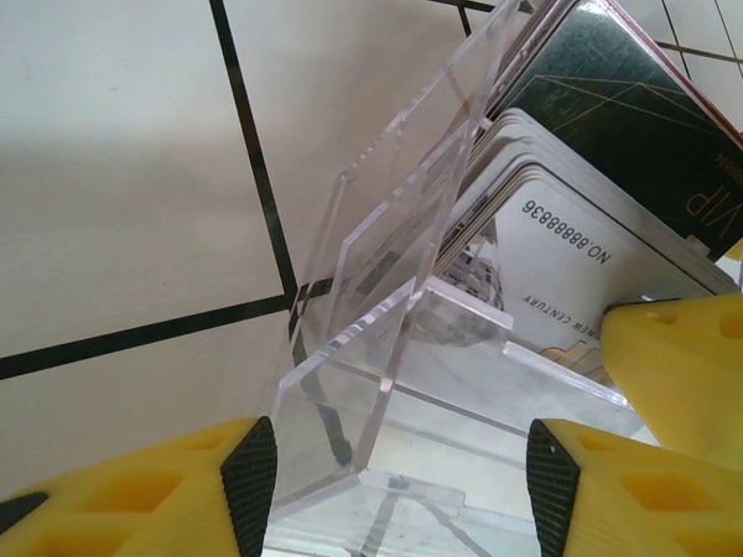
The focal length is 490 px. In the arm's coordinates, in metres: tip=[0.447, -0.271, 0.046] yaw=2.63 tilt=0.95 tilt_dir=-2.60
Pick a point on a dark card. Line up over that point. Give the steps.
Dark card: at (592, 87)
Spot straight below the gripper: (331, 438)
Gap right in the image ≈ 0.026 m
Gap up in the image ≈ 0.071 m
Image right, in the arm's axes = (cos(yaw), sin(yaw)) = (cos(2.63), sin(2.63)) = (-0.872, 0.490)
Image up, in the arm's axes = (-sin(yaw), cos(yaw)) = (-0.490, -0.872)
Move = gap right × image right + gap up × image up = 0.026 × (-0.872, 0.490) + 0.071 × (-0.490, -0.872) = (-0.057, -0.049) m
Target = tip + move = (0.447, -0.271) + (-0.057, -0.049) = (0.390, -0.320) m
Distance to move = √((-0.057)² + (-0.049)²) = 0.075 m
Lined up already (within 0.02 m)? 0.075 ≥ 0.02, so no
